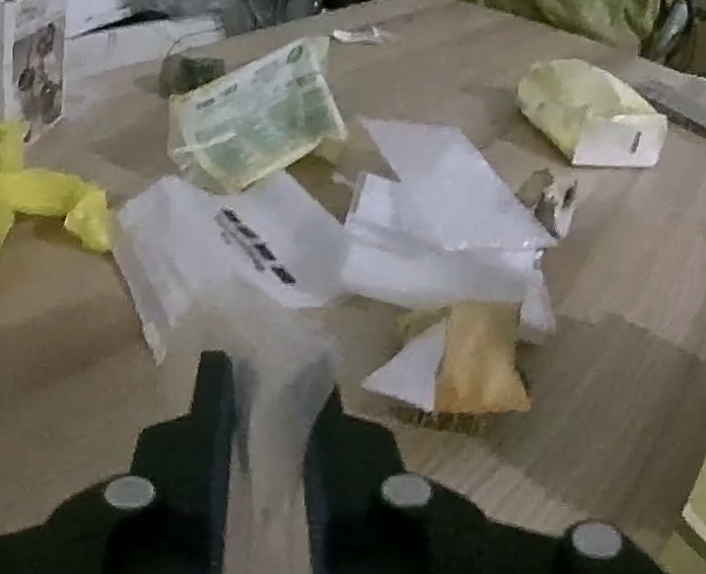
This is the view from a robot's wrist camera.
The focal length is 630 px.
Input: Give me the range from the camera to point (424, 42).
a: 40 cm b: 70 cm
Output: b
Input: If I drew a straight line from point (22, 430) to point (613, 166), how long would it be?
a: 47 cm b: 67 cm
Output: a
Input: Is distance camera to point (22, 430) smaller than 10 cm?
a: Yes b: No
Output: b
